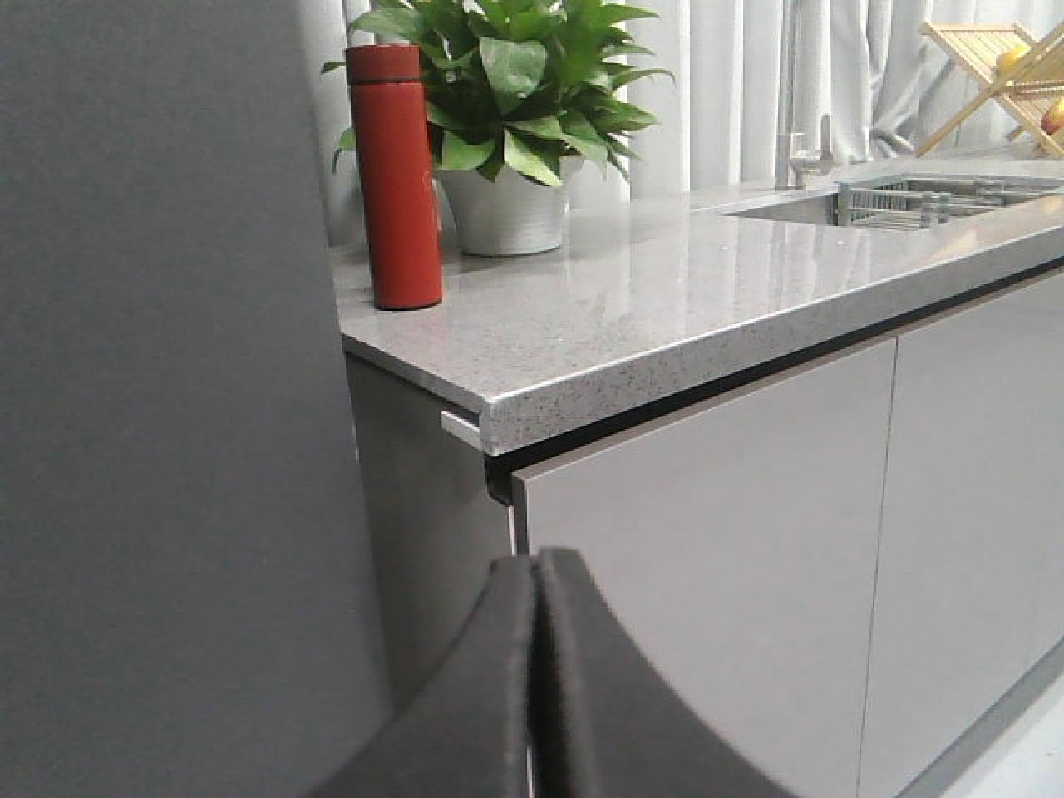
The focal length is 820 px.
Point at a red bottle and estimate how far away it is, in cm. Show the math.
Location: (396, 177)
Opposite edges: (380, 43), (409, 309)
Span in pixels = sqrt((409 - 380)**2 + (309 - 43)**2) = 268 px
Actual span ~ 24.7 cm
Distance from the camera = focal length * actual span / span in pixels = 820 * 24.7 / 268 = 75.6 cm
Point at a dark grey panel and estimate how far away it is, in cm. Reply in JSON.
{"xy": [165, 414], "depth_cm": 47.7}
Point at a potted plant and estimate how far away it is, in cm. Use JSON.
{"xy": [499, 100], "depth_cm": 92.0}
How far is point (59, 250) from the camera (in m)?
0.423
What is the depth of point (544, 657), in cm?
9.0
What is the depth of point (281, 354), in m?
0.518
